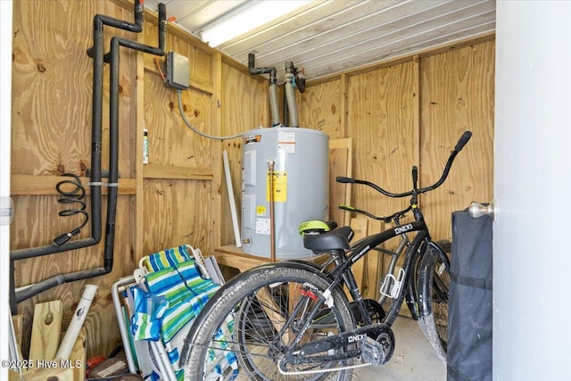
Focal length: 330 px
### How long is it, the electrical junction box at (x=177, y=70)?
0.7 feet

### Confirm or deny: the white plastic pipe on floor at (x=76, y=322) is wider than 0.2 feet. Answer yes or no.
no

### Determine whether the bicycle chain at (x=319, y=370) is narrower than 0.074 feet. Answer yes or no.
yes

